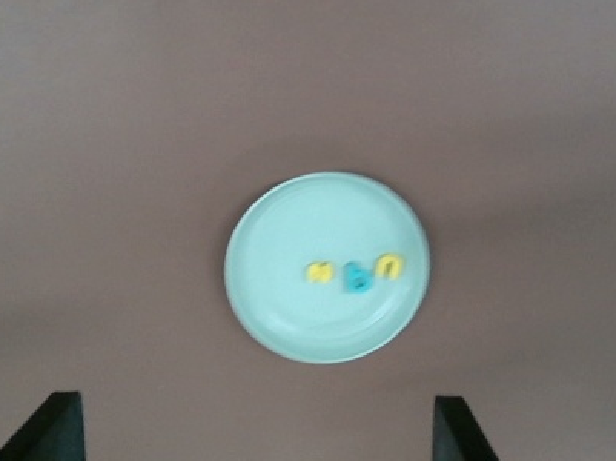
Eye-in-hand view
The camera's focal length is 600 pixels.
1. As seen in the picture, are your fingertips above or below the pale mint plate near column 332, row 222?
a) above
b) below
b
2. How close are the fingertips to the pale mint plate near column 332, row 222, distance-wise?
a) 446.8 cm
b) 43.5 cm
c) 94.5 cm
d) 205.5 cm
b
